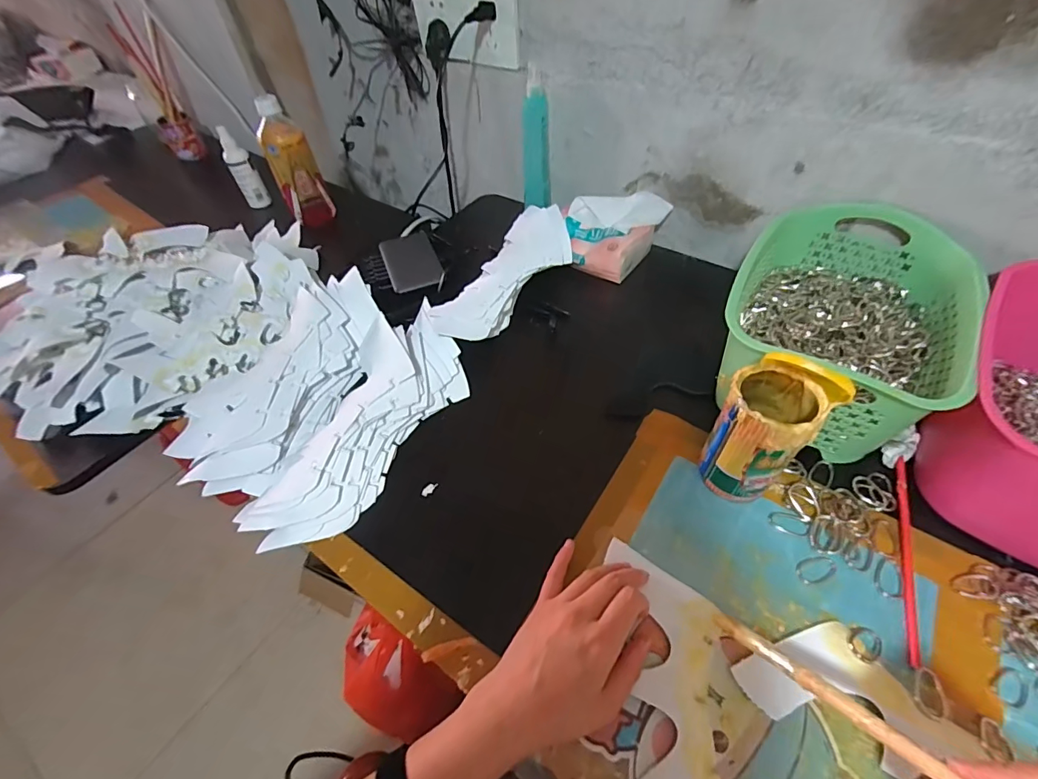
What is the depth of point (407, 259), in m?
0.642
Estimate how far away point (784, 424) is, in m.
0.354
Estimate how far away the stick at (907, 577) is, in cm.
38.4
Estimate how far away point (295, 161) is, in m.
0.693
